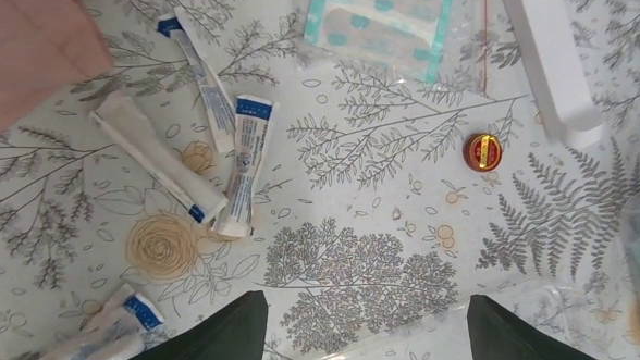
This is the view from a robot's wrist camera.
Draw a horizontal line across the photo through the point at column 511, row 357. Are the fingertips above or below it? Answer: The fingertips appear above the point at column 511, row 357 in the photo.
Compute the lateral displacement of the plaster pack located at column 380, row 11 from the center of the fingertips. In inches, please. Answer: For the plaster pack located at column 380, row 11: 0.2 inches to the right.
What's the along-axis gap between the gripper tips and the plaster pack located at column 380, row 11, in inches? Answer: Roughly 8.6 inches ahead of the tips.
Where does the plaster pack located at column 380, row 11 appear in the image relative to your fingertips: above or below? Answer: In the image, the plaster pack located at column 380, row 11 is above the fingertips.
